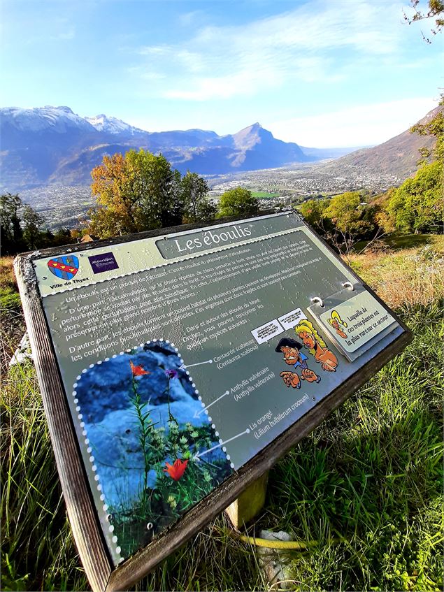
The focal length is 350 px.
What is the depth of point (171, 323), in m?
0.746
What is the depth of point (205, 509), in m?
0.594
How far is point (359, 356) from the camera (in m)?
0.899
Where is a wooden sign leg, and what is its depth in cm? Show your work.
Location: (248, 502)
Opposite edges: (232, 523), (268, 471)
Size in the image = sqrt((268 - 232)**2 + (523 - 471)**2) = 63 px
Actual size ~ 16.2 cm
Depth = focal length * actual size / size in the image = 350 * 16.2 / 63 = 90.0 cm
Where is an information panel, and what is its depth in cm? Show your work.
Location: (198, 358)
Opposite edges: (81, 444), (335, 257)
Size in the image = sqrt((335 - 81)**2 + (444 - 257)**2) = 315 px
Actual size ~ 67.0 cm
Depth = focal length * actual size / size in the image = 350 * 67.0 / 315 = 74.4 cm
